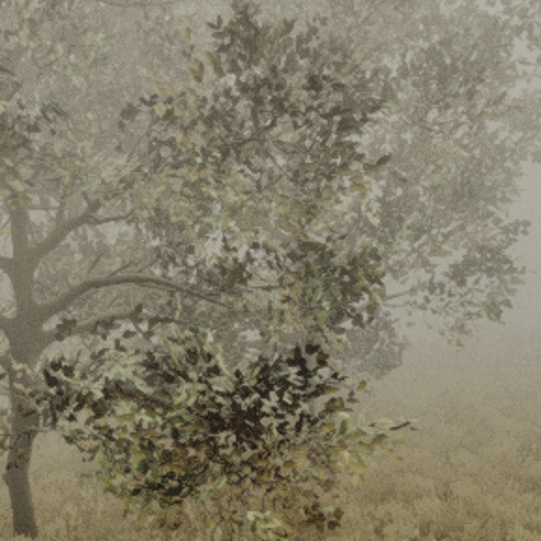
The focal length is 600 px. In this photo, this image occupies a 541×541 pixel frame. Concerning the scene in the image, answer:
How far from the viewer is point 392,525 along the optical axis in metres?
7.93

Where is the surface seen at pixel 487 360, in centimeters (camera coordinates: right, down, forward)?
(1062, 483, 3178)

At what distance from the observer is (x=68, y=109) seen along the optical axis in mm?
10530

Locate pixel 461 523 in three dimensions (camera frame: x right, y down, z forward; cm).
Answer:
(253, 345, 809)

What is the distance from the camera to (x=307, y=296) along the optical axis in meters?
7.12

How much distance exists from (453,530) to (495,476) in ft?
9.11

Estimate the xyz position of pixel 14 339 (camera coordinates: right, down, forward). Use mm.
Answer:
(-3577, 973, 7856)

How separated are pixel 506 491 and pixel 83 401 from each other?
23.3 feet

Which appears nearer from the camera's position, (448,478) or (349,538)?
(349,538)

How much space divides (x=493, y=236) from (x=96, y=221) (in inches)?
394

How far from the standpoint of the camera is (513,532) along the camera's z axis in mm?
7756

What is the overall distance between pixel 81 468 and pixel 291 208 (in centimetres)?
742

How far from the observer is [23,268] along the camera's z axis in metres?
8.04

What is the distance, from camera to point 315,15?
26.9ft

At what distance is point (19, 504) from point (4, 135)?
16.5 ft

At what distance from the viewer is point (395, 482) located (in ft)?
30.6

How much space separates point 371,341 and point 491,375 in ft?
40.2

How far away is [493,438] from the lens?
1316 cm

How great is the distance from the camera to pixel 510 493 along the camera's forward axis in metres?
9.31
